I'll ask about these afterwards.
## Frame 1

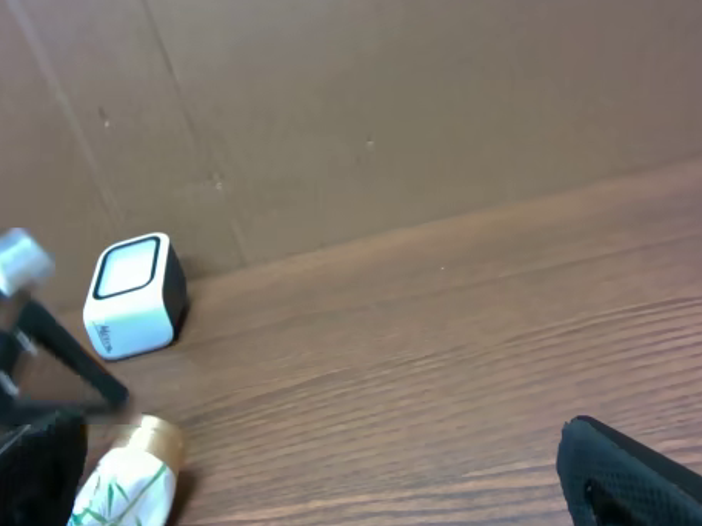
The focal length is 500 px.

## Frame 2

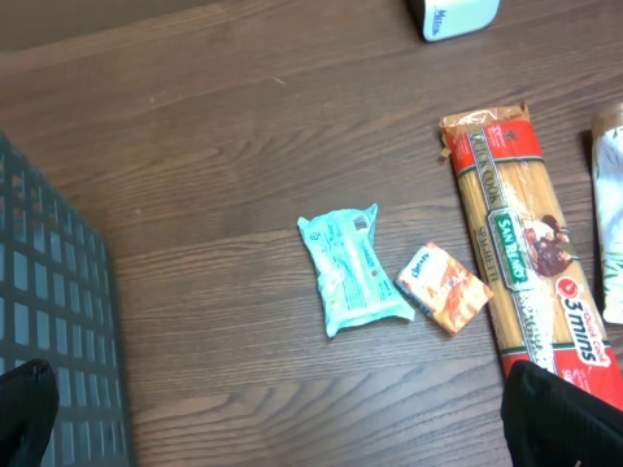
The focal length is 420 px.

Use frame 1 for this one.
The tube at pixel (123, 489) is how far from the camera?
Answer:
The tube at pixel (123, 489) sits about 11 inches away.
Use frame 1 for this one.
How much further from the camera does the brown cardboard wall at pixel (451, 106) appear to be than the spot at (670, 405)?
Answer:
11 inches behind.
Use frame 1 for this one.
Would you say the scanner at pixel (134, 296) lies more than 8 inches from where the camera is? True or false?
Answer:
True.
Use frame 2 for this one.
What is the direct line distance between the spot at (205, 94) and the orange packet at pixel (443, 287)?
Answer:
I get 15 inches.
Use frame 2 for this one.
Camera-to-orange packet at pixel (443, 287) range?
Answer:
That's 16 inches.
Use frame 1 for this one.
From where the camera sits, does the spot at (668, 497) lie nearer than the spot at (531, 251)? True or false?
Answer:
True.
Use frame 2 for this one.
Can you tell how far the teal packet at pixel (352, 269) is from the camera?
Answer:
Estimated at 16 inches.
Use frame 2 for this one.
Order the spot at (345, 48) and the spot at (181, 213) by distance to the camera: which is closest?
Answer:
That's the spot at (181, 213).
